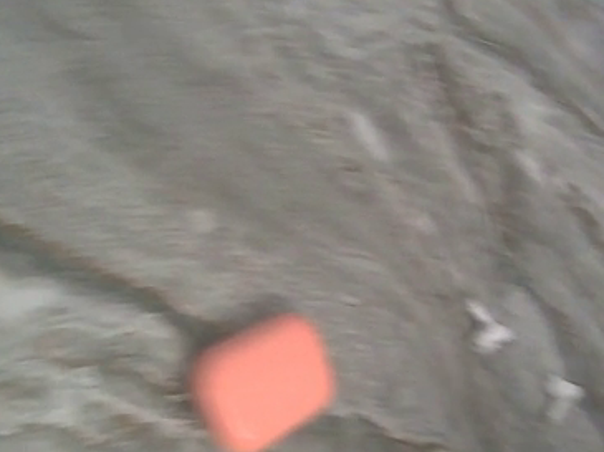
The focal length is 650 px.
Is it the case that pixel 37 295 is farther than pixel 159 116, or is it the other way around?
pixel 159 116

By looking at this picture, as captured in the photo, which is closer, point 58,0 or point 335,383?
point 58,0

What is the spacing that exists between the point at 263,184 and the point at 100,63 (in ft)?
0.27

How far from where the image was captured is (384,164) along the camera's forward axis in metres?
0.35

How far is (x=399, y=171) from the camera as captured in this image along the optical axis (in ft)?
1.16

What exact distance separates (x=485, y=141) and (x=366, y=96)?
102mm

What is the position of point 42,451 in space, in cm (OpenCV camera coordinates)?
(-8.5, 7.4, 21.5)

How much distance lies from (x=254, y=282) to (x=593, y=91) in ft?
1.24

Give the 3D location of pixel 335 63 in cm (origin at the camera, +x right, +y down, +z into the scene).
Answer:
(1.8, -8.3, 34.3)

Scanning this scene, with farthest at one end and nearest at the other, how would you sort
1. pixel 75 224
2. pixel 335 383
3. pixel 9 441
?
pixel 335 383, pixel 75 224, pixel 9 441

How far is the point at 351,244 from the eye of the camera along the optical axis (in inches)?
12.61

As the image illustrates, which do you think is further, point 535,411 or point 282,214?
point 535,411

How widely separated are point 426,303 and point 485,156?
118 mm

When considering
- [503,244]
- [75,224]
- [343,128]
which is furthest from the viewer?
[503,244]

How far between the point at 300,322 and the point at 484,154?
0.653 feet

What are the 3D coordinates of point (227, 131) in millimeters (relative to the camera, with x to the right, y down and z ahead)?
(-32, -40, 291)

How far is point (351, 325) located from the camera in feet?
1.01

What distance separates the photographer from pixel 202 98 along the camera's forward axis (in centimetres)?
28.8

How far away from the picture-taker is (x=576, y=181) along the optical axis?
18.62 inches

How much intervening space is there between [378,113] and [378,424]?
0.537ft

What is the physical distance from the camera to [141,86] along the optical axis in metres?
0.27

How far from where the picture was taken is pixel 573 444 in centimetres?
39.9

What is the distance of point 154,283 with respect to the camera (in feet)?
0.83
